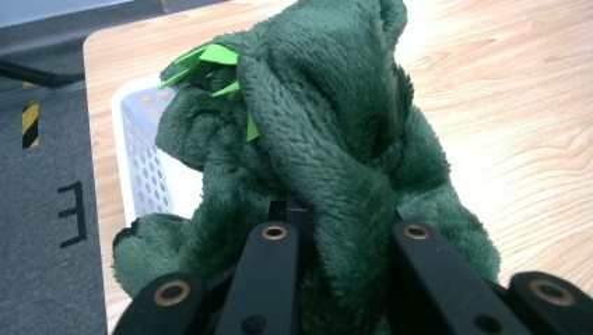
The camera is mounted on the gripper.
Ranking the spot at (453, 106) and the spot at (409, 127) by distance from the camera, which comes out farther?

The spot at (453, 106)

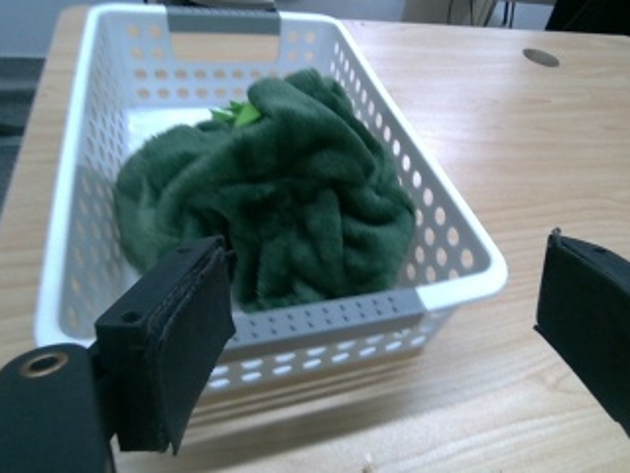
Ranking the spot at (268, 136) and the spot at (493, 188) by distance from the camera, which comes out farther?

The spot at (493, 188)

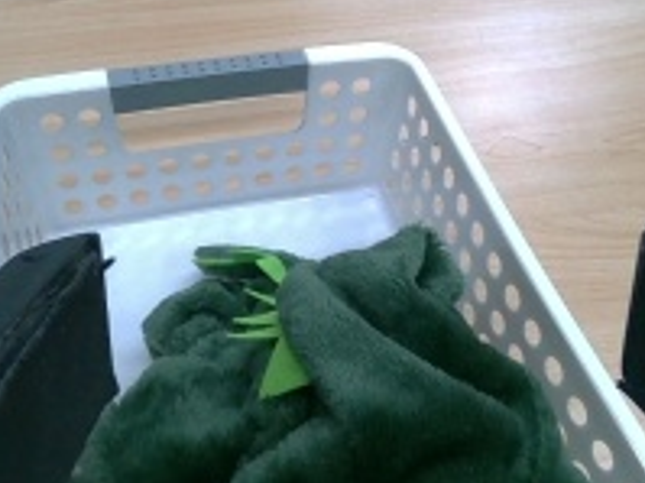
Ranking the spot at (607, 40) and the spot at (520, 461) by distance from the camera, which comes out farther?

The spot at (607, 40)

